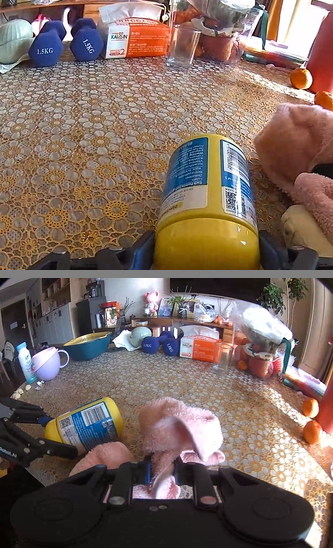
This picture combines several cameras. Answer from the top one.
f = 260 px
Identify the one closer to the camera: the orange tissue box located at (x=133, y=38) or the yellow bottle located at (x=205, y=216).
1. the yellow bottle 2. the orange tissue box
1
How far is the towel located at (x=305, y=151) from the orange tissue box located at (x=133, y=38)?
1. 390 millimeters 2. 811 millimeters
1
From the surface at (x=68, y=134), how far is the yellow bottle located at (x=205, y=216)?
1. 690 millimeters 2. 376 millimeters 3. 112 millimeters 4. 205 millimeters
4
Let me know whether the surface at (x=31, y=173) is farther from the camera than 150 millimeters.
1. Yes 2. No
1
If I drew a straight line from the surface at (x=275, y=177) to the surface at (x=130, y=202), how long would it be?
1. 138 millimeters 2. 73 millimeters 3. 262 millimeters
1
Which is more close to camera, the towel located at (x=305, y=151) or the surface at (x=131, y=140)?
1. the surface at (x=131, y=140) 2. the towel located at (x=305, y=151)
2
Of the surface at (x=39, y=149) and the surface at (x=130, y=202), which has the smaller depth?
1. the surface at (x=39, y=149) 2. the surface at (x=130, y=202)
2
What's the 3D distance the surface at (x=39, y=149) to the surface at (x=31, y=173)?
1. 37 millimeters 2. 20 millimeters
1
